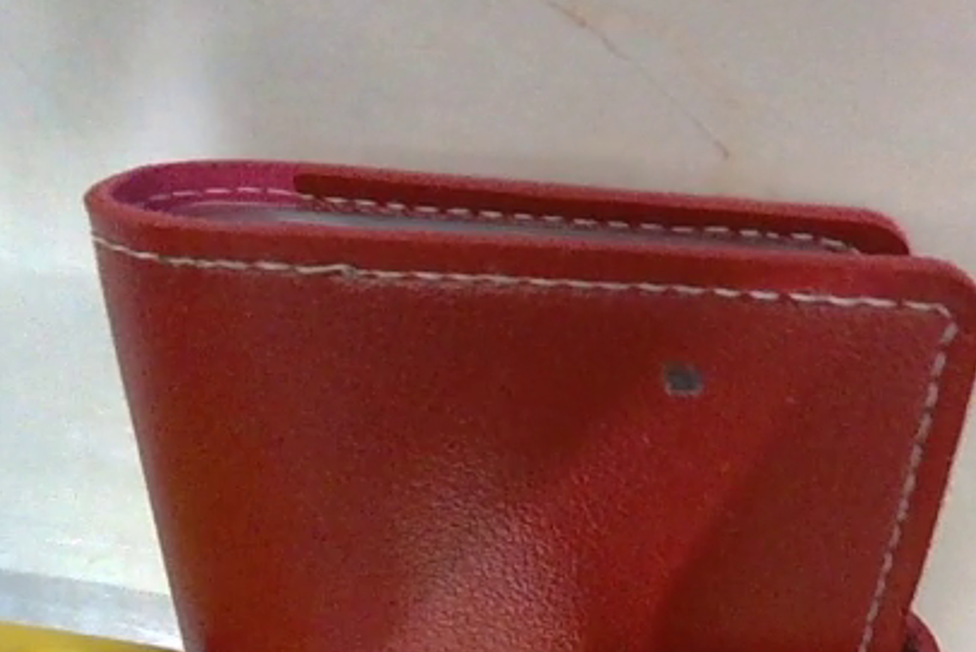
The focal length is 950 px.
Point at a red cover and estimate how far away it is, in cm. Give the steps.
Position in the image: (494, 446)
Endpoints: (152, 498), (956, 445)
Span in pixels = √((956 - 152)² + (498 - 445)²) = 806 px
Real span ≈ 7.3 cm
Distance = focal length · real span / span in pixels = 950 · 7.3 / 806 = 8.6 cm
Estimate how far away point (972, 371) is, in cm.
7.8
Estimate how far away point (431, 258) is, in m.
0.074
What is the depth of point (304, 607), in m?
0.089
